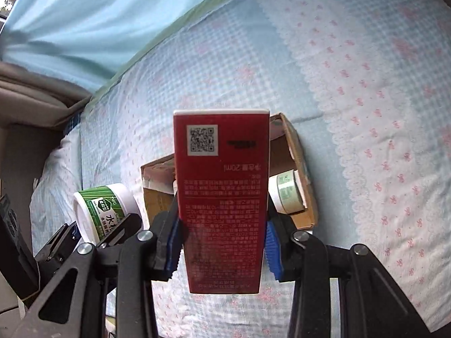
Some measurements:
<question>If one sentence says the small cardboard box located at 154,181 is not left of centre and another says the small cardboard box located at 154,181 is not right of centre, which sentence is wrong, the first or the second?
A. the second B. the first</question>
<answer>B.</answer>
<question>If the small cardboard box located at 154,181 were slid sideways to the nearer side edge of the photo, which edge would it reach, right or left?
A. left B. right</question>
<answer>A.</answer>
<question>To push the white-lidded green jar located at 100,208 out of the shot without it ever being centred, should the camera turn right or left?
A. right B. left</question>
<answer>A.</answer>
